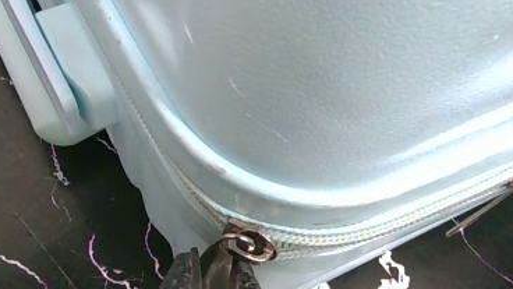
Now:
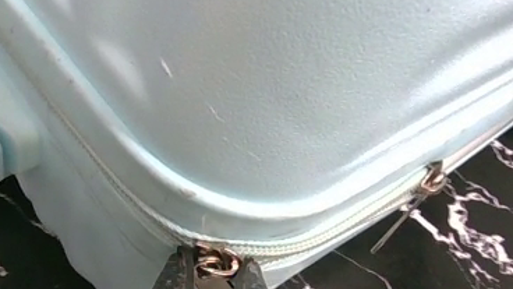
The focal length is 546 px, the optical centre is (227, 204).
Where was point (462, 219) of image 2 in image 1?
out of view
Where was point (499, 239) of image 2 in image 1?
out of view
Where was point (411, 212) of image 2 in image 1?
hidden
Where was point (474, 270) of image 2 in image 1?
out of view
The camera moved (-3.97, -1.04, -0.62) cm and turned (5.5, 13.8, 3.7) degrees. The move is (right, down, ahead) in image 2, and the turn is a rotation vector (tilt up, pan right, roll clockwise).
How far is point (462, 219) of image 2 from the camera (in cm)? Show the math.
Same point in image 1: out of view, so can't triangulate
Depth: about 36.2 cm
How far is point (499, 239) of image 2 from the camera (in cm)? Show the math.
Same point in image 1: out of view, so can't triangulate
Depth: about 36.5 cm
